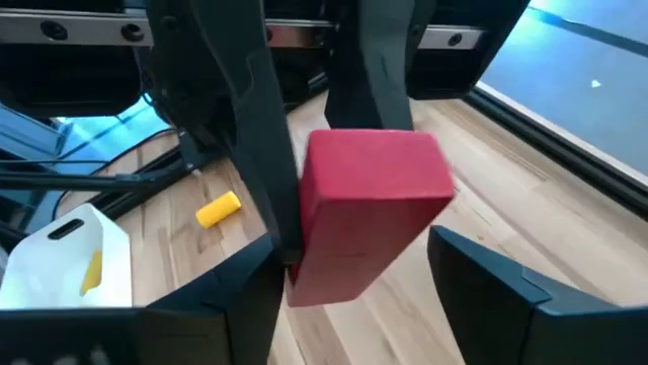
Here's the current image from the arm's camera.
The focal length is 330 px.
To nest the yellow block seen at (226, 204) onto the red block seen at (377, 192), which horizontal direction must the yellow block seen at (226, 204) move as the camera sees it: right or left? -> right
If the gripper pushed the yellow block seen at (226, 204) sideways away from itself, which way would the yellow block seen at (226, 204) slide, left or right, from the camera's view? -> left
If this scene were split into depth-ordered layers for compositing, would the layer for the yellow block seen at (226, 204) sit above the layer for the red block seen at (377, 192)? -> no
